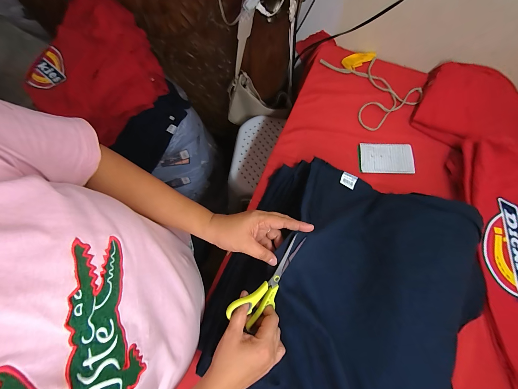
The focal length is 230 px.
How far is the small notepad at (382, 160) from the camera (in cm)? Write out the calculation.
Edge pixels: (358, 158), (414, 159)
Real size ~ 14.9 cm
Size in pixels = sqrt((414 - 358)**2 + (159 - 158)**2) = 56 px
Depth = focal length * real size / size in pixels = 230 * 14.9 / 56 = 61.2 cm
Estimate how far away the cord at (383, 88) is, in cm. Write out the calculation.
Edge pixels: (324, 60), (371, 131)
Real size ~ 25.3 cm
Size in pixels = sqrt((371 - 324)**2 + (131 - 60)**2) = 85 px
Depth = focal length * real size / size in pixels = 230 * 25.3 / 85 = 68.5 cm
